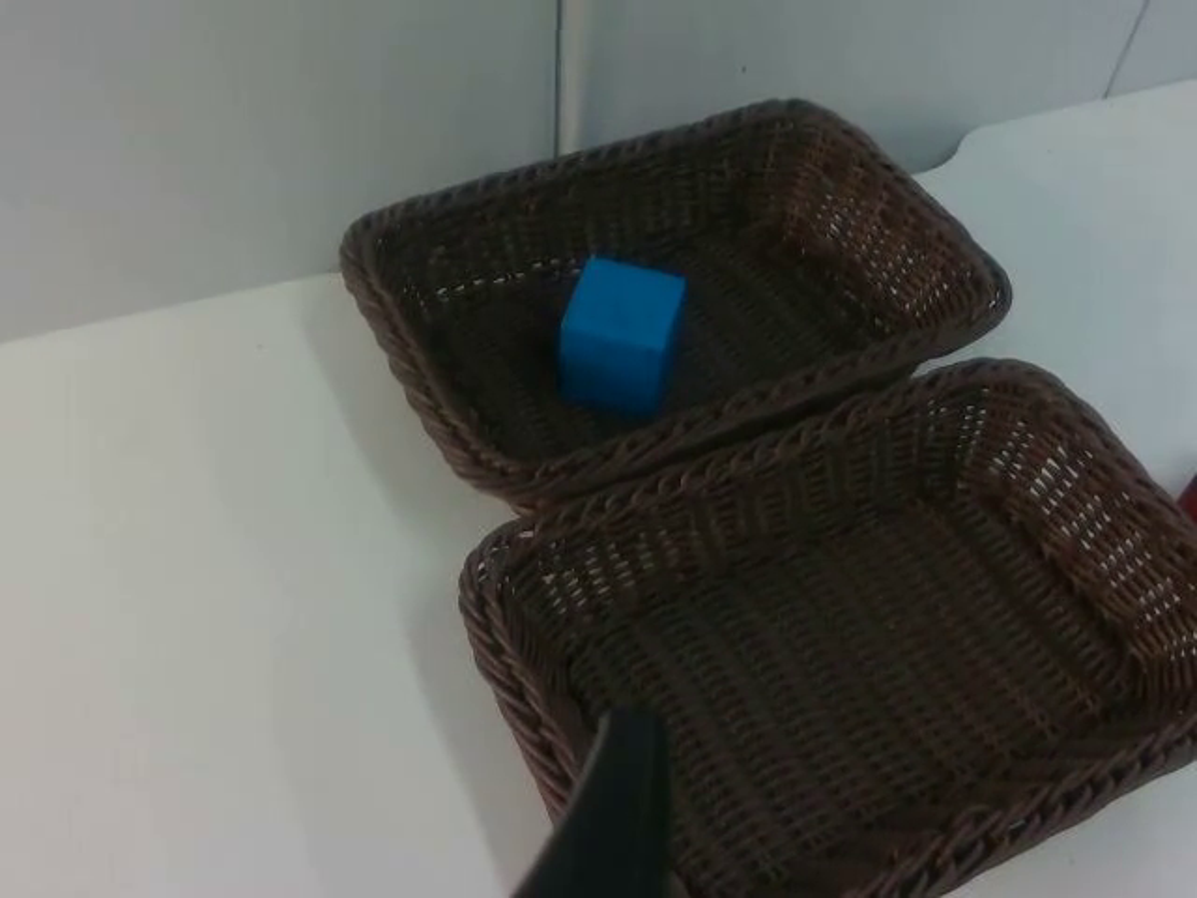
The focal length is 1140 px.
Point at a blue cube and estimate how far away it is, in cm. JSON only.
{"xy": [621, 318], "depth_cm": 53.0}
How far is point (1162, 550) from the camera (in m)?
0.485
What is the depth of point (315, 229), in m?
0.614
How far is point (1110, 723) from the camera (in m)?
0.471
